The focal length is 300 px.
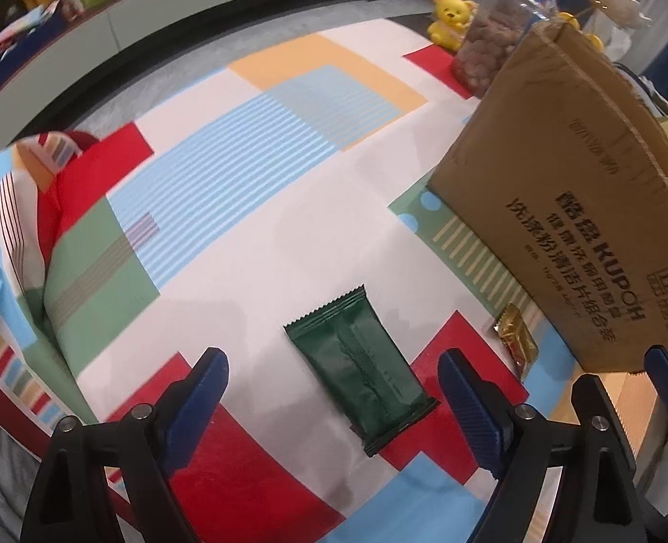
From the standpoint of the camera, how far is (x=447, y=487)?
153mm

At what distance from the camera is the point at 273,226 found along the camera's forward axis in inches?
7.69

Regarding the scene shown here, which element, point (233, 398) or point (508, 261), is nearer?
point (233, 398)

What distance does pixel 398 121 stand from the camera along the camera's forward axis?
241mm

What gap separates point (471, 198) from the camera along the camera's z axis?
0.188 m

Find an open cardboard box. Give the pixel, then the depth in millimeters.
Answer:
(577, 214), 122 millimeters

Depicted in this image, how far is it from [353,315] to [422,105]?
223mm

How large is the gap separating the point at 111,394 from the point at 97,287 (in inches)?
3.07

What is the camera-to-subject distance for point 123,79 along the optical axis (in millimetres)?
747

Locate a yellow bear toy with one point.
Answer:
[452,17]

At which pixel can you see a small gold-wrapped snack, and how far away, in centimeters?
(517, 341), 17.5 centimeters

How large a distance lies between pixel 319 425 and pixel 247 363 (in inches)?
2.27

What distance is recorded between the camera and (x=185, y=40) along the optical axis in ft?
2.632

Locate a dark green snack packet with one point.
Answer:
(361, 368)

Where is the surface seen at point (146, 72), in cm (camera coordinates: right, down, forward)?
(-73.0, -77.6, 78.2)

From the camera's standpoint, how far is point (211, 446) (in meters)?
0.147

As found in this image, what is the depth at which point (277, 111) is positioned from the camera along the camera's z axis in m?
0.229

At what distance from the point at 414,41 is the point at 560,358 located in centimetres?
41.2

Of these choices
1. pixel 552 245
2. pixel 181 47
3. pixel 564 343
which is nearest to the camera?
pixel 552 245

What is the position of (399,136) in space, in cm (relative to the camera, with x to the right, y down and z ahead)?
(5.7, -11.8, 23.5)

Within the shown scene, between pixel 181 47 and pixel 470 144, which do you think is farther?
pixel 181 47
